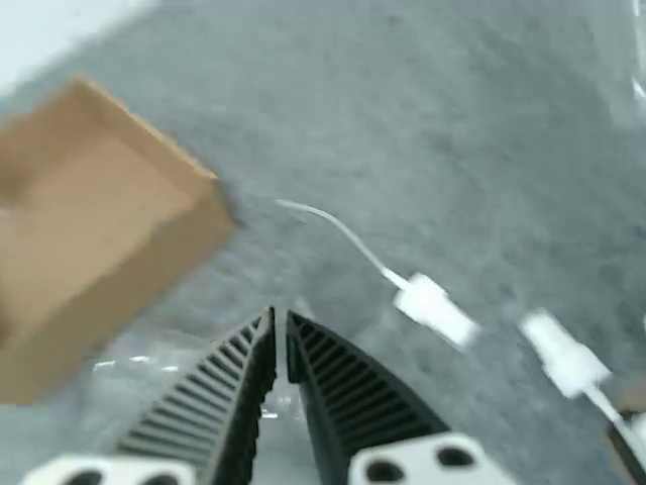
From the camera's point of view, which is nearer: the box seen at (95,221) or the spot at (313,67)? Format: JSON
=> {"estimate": "box seen at (95,221)"}
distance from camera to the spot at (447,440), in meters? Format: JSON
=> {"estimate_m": 0.076}
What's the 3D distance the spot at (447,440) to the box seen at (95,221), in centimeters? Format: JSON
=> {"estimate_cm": 29.9}
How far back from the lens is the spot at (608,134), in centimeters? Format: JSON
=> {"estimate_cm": 30.3}
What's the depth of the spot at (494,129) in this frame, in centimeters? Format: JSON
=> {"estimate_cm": 31.6}
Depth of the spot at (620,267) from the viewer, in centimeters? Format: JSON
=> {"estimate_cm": 25.5}
